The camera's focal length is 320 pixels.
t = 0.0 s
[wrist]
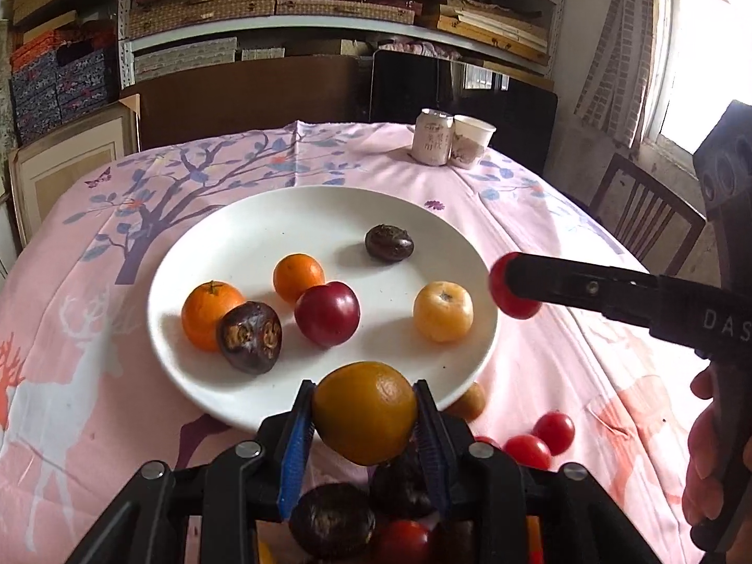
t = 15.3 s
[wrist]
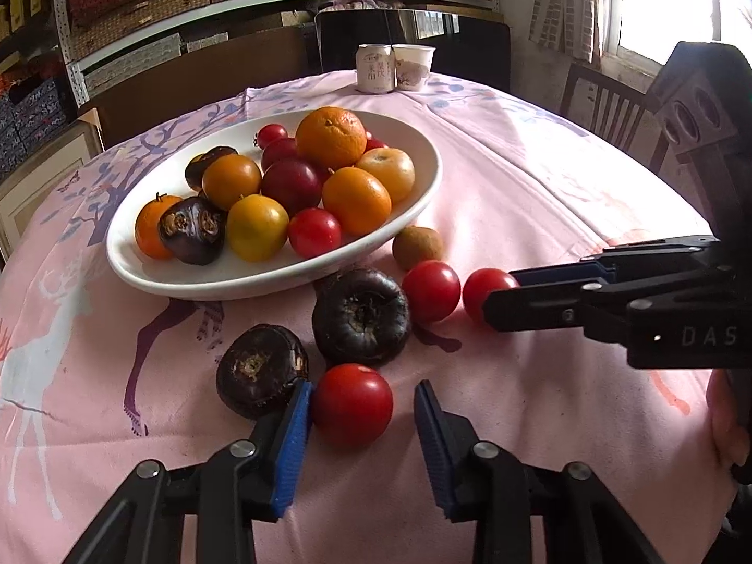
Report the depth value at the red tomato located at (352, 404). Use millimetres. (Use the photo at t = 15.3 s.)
Around 107 mm

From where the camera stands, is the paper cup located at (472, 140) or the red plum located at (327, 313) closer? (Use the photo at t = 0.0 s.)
The red plum

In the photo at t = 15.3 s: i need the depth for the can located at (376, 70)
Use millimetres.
Around 415 mm

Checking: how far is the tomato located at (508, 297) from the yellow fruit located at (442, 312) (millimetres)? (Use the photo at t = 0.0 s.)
Around 72 mm

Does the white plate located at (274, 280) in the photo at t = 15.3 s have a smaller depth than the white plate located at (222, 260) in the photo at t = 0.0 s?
Yes

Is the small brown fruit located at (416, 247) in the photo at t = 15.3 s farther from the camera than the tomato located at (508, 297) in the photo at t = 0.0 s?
Yes

